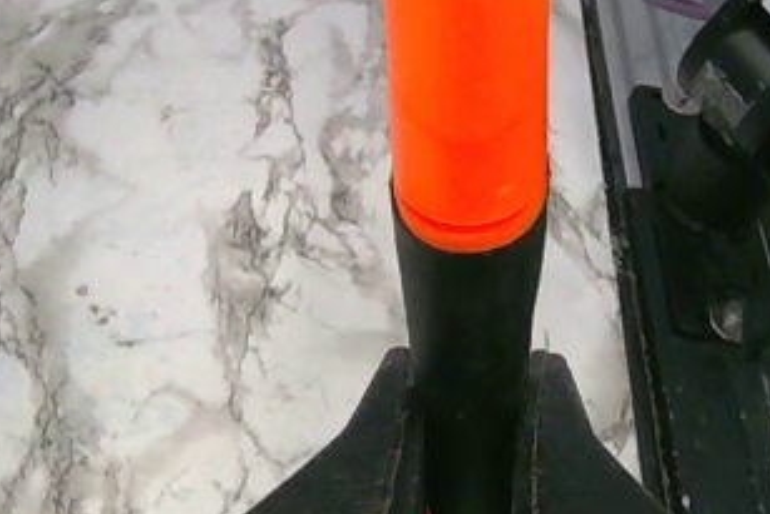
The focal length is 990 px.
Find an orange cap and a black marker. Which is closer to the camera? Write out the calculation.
Orange cap: pixel (465, 38), depth ≈ 8.5 cm
Black marker: pixel (472, 389), depth ≈ 11.3 cm
Depths: 8.5 < 11.3
Closer: orange cap
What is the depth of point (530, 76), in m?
0.091
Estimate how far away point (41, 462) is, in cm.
40.4
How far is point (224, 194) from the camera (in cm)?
51.8
